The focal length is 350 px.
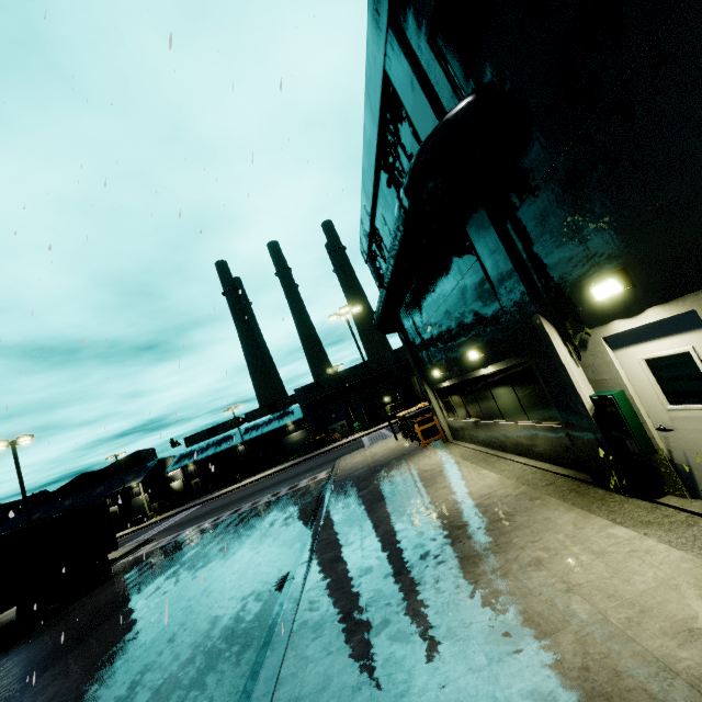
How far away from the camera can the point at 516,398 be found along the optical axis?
905cm

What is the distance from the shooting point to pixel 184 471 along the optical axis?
6194 centimetres

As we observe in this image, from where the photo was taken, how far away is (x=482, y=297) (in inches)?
333

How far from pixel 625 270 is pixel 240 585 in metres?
10.9

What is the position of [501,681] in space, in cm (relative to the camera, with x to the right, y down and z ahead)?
(139, 306, 325)

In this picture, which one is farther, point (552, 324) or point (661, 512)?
point (552, 324)

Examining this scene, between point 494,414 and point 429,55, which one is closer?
point 429,55

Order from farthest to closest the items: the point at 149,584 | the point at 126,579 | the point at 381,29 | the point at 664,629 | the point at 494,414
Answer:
1. the point at 126,579
2. the point at 149,584
3. the point at 494,414
4. the point at 381,29
5. the point at 664,629

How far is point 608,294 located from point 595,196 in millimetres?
1270

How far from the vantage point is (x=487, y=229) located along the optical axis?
6.74 meters

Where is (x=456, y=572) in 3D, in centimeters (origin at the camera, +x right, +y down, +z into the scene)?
(161, 335, 532)

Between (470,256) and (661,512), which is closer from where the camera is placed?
(661,512)

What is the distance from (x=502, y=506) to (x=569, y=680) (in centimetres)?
412

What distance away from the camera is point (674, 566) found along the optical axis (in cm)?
375

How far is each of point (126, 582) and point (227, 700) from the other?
14275 mm

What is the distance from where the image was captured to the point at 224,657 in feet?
20.1

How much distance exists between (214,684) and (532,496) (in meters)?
6.30

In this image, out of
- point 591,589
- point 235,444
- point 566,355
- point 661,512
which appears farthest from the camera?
point 235,444

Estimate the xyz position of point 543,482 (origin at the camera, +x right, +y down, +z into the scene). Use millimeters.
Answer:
(4218, 2872, 7691)

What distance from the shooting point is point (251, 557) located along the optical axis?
1149 cm

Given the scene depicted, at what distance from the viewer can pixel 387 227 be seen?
13.6 metres

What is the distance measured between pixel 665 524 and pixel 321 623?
5078mm

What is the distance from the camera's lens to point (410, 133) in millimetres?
8734
